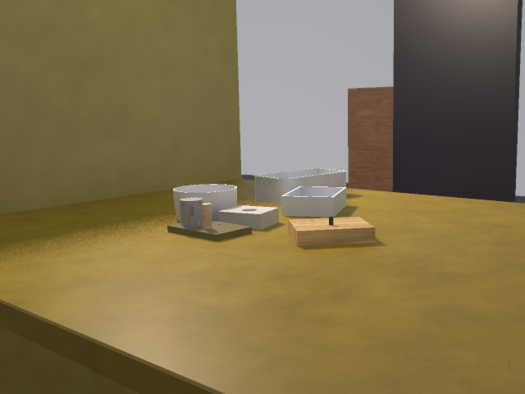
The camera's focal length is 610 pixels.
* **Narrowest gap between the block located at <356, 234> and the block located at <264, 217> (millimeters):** 54
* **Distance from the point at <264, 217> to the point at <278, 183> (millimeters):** 233
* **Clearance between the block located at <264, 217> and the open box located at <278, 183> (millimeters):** 165
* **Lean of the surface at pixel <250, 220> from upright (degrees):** 0
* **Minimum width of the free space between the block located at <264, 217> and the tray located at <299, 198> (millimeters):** 56
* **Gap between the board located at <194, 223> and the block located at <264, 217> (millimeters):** 7
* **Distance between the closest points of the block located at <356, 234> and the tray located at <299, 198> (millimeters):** 115
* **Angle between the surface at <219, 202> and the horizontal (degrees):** 86
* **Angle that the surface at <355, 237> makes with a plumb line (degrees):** 0
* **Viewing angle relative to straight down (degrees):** 82
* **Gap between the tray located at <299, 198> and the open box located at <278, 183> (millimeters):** 14
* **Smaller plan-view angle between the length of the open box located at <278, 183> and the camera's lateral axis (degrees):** 39
